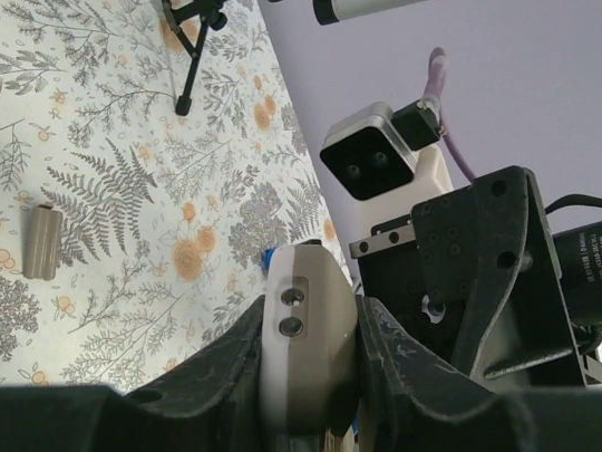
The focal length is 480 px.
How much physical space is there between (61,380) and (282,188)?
433 mm

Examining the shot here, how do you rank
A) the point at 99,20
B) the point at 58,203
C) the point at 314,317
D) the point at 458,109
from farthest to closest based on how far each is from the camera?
the point at 458,109
the point at 99,20
the point at 58,203
the point at 314,317

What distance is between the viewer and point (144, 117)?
517mm

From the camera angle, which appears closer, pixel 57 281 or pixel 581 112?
pixel 57 281

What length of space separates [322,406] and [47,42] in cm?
45.1

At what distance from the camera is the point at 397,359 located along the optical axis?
0.090m

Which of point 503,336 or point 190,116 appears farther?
point 190,116

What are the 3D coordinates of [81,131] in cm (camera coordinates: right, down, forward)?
(-19.7, -8.5, 44.7)

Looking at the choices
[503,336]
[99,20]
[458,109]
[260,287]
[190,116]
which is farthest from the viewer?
[458,109]

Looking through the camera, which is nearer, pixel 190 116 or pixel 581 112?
pixel 190 116

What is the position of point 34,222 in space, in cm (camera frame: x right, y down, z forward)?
(-20.9, -0.2, 38.8)

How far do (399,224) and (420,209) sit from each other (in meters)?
0.025

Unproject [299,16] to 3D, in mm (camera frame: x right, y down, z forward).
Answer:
(-1, -336, 782)

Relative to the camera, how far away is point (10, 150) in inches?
15.27

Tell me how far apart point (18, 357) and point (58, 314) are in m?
0.044

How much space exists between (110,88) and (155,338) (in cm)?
24.9

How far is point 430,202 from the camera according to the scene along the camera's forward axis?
0.230 metres

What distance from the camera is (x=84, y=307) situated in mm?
416

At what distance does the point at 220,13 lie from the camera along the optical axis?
55.6 cm

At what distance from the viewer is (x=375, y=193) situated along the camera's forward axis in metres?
0.269

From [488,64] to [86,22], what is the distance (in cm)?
53.2

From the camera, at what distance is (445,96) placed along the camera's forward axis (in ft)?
2.422

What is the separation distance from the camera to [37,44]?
425 millimetres
